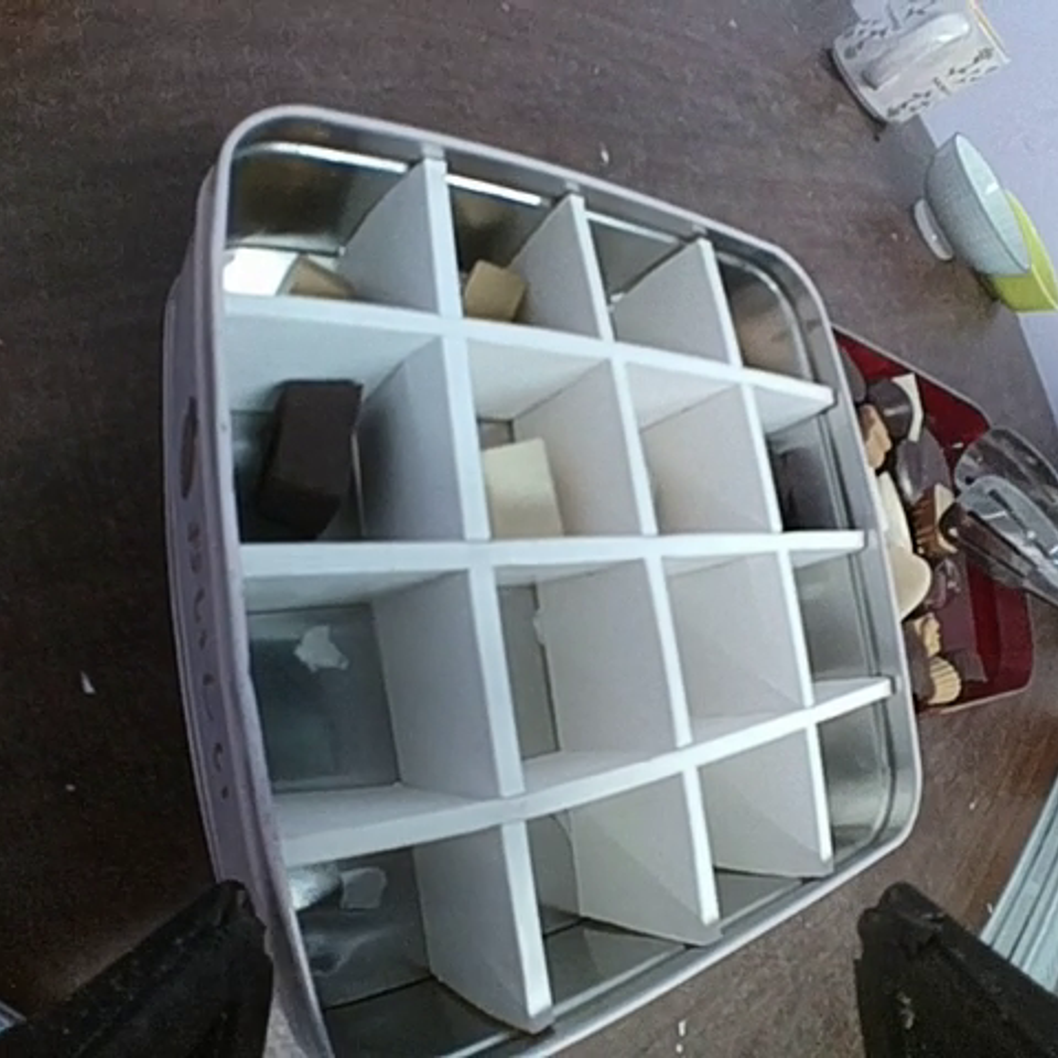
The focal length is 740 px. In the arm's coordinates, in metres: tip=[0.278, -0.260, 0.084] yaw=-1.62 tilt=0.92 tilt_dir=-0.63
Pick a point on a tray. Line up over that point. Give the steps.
Tray: pixel (530, 783)
Where the gripper would land: (368, 869)
Gap right in the picture ≈ 0.017 m
Gap up in the picture ≈ 0.021 m
Picture right, in the arm's axes = (cos(yaw), sin(yaw)) = (cos(-1.62), sin(-1.62)) = (-0.049, -0.999)
Picture up, in the arm's axes = (-sin(yaw), cos(yaw)) = (0.999, -0.049)
Move = gap right · picture right + gap up · picture up = 0.017 · (-0.049, -0.999) + 0.021 · (0.999, -0.049) = (0.020, -0.018) m
Goal = tip + move = (0.278, -0.260) + (0.020, -0.018) = (0.298, -0.278) m
Length of the move = √(0.020² + (-0.018)²) = 0.027 m
Lined up before moving (within 0.02 m)? 0.027 ≥ 0.02, so no
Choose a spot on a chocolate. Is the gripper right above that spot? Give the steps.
Chocolate: pixel (305, 479)
Where the gripper would land: (368, 869)
Gap right in the picture ≈ -0.028 m
Gap up in the picture ≈ 0.077 m
Picture right, in the arm's axes = (cos(yaw), sin(yaw)) = (cos(-1.62), sin(-1.62)) = (-0.049, -0.999)
Picture up, in the arm's axes = (-sin(yaw), cos(yaw)) = (0.999, -0.049)
Move = gap right · picture right + gap up · picture up = -0.028 · (-0.049, -0.999) + 0.077 · (0.999, -0.049) = (0.078, 0.024) m
Goal = tip + move = (0.278, -0.260) + (0.078, 0.024) = (0.356, -0.236) m
Length of the move = √(0.078² + 0.024²) = 0.082 m
Lined up (within 0.02 m)? 0.082 ≥ 0.02, so no
